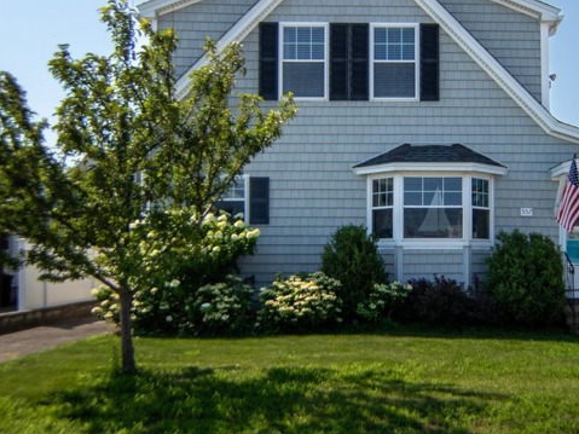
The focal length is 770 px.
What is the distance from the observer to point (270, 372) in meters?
9.24

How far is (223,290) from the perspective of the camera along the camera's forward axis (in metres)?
13.9

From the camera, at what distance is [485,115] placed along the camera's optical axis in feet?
50.6

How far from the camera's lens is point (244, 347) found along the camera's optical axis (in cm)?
1169

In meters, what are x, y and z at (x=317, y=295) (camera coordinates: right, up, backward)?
(0.50, -1.39, -13.66)

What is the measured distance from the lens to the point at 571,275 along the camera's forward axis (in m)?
14.5

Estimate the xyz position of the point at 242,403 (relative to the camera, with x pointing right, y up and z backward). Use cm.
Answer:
(-46, -185, -780)

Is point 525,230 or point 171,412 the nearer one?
point 171,412

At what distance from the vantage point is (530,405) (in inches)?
294

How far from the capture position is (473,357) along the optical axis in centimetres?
1043

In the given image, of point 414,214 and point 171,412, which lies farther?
point 414,214

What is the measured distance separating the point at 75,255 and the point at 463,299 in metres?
7.50

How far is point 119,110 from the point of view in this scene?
8483mm

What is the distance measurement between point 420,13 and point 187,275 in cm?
709

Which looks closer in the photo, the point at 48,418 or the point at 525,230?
the point at 48,418

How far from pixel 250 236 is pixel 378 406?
742 centimetres

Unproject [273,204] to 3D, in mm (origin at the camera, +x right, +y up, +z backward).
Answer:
(-308, 250, -15640)

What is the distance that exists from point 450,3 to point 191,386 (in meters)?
10.9

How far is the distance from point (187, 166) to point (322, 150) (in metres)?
6.93

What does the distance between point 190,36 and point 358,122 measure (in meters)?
4.05

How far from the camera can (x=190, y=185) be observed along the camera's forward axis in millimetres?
9101
